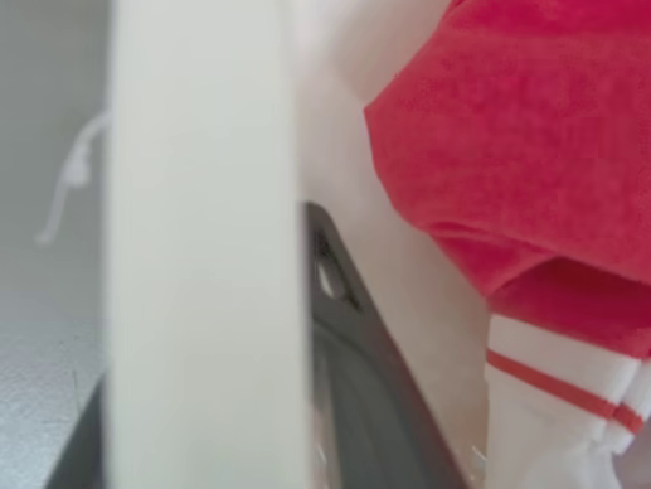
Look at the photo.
Query: does the surface at (53, 192) sit closer to the lens than the surface at (581, 130) does
Answer yes or no.
Result: No.
Query: What is the distance between the camera and the surface at (499, 48) in cm?
Result: 13 centimeters.
Query: What's the camera's distance to the surface at (577, 432) in cm?
Result: 12 centimeters.
